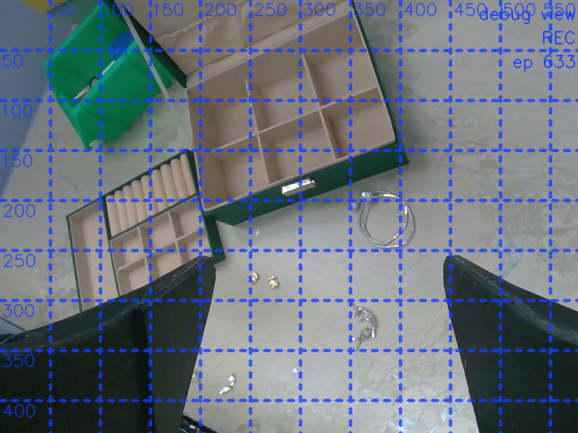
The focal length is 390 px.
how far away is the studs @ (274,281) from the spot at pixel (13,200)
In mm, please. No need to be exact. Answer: About 497 millimeters.
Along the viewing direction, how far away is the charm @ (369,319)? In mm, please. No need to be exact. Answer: About 406 millimeters.
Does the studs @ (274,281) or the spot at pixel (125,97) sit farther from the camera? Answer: The spot at pixel (125,97).
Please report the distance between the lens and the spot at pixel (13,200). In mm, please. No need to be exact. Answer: About 687 millimeters.
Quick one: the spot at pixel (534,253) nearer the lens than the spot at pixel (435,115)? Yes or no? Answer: Yes.
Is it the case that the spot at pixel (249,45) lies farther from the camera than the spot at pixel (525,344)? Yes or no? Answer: Yes.
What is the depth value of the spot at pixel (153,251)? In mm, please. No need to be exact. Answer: About 527 millimeters.
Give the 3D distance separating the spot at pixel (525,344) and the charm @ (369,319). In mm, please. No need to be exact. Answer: About 337 millimeters.
